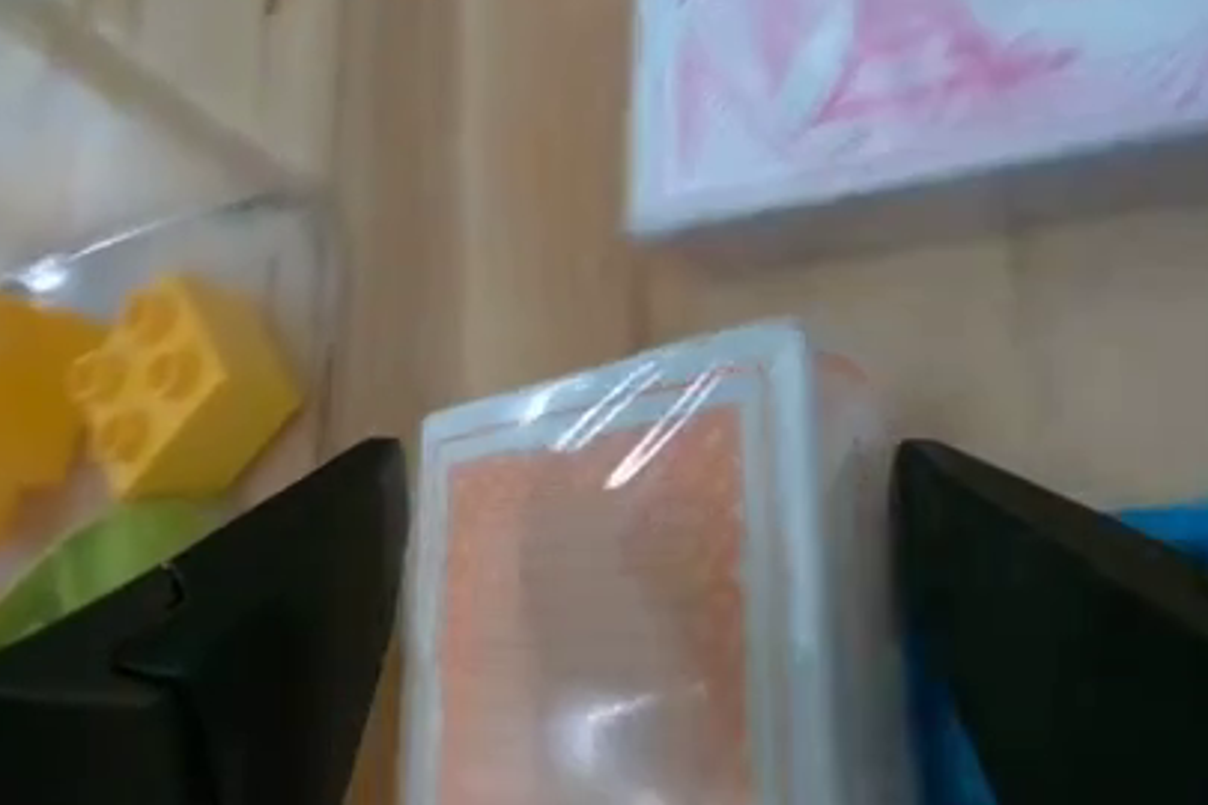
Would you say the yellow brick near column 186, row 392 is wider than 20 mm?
Yes.

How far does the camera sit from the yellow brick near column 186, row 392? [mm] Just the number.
170

